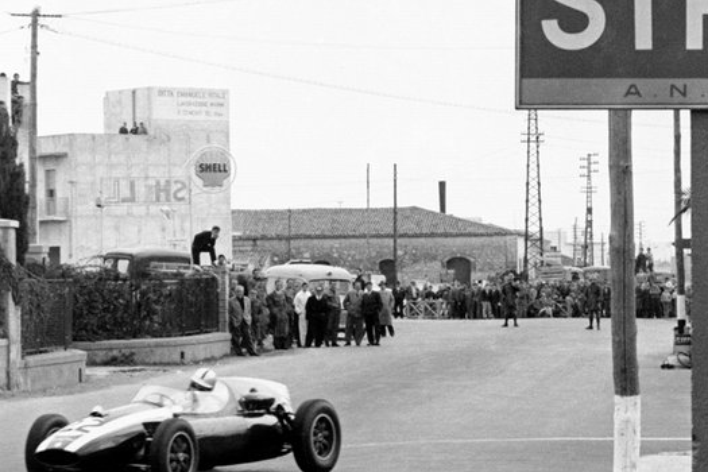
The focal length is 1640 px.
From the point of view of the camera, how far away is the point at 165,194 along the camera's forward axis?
75606 millimetres

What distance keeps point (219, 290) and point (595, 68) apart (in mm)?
34510

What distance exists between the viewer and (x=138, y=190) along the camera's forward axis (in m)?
75.6

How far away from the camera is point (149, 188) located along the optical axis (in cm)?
7562

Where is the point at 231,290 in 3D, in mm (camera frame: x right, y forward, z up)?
(-2850, 38969, -1280)

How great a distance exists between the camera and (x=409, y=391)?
26.8 m

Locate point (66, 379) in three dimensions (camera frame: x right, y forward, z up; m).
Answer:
(-5.23, 30.76, -2.63)

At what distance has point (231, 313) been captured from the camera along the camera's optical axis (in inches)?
1498

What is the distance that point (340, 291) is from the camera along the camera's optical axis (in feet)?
199

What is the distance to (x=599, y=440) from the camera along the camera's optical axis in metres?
19.8

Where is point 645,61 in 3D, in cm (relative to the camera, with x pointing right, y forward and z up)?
(90, 501, 54)

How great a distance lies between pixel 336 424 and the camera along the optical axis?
639 inches

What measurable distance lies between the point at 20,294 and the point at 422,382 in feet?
23.8

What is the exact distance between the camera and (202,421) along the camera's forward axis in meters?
15.0

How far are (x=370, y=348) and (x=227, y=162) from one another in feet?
56.1

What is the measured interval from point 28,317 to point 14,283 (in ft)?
3.28

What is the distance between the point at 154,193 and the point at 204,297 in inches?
1489
